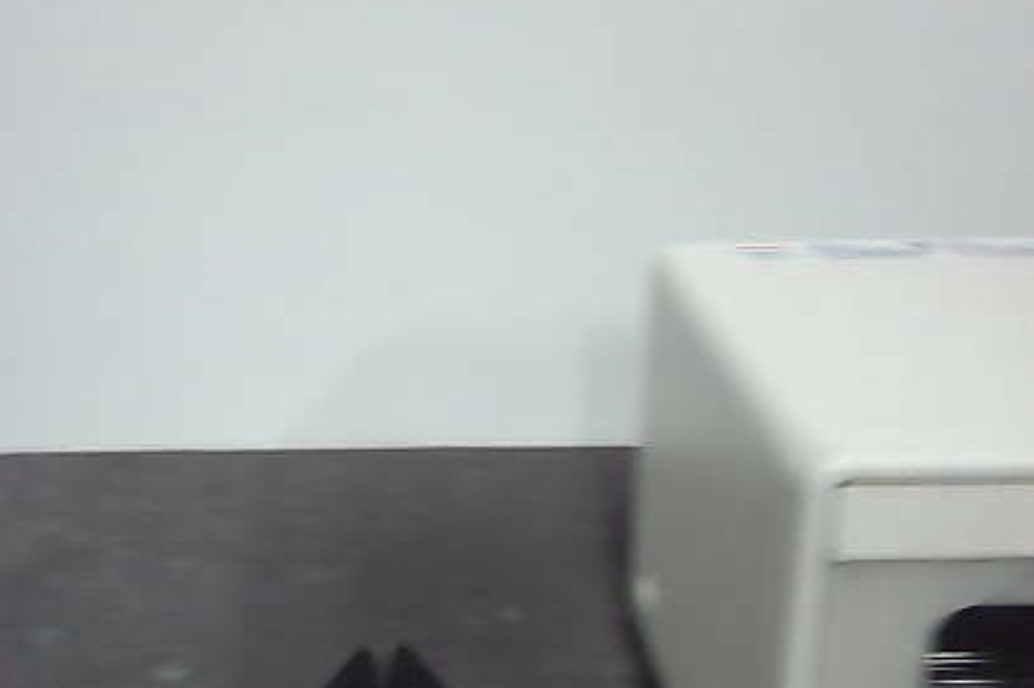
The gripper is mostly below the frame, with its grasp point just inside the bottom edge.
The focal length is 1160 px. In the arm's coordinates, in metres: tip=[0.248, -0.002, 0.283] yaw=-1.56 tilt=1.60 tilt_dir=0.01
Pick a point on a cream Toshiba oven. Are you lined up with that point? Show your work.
Cream Toshiba oven: at (912, 514)
Going straight down, the gripper lands: below the picture
Gap right in the picture ≈ 0.137 m
Gap up in the picture ≈ 0.177 m
Picture right, in the arm's axes = (cos(yaw), sin(yaw)) = (cos(-1.56), sin(-1.56)) = (0.011, -1.000)
Picture up, in the arm's axes = (-sin(yaw), cos(yaw)) = (1.000, 0.011)
Move = gap right * picture right + gap up * picture up = 0.137 * (0.011, -1.000) + 0.177 * (1.000, 0.011) = (0.179, -0.135) m
Goal = tip + move = (0.248, -0.002) + (0.179, -0.135) = (0.427, -0.137) m
Length of the move = sqrt(0.179^2 + (-0.135)^2) = 0.224 m
Lined up (within 0.02 m)? 0.224 >= 0.02, so no
